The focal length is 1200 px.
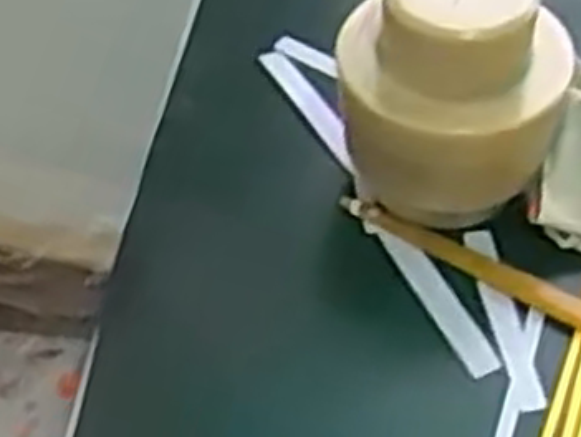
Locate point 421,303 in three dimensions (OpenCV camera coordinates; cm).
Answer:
(6.4, 4.2, 59.0)

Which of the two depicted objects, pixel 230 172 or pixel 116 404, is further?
pixel 230 172

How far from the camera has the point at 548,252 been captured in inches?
24.31

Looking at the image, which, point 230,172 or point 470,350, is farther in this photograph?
point 230,172

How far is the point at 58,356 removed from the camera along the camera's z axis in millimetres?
1230

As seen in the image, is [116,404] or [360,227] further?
[360,227]

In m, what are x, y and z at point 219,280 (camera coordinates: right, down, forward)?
(-0.036, 0.031, 0.602)

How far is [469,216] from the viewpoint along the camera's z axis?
602 millimetres

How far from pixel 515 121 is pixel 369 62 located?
75 mm

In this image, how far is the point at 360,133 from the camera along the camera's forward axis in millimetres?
588

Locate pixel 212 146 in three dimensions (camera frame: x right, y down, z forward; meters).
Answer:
(-0.043, -0.040, 0.665)

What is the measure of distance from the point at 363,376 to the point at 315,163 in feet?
0.451

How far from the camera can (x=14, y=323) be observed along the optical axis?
126.3 cm

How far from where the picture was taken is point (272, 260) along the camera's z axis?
2.005 ft

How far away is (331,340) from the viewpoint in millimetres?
581

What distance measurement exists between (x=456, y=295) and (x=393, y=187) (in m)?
0.063

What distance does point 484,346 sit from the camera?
570mm

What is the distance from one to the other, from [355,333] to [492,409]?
3.03 inches

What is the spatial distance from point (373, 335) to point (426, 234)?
0.067 m

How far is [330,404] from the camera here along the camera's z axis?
555mm

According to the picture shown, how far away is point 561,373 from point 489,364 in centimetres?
3.4
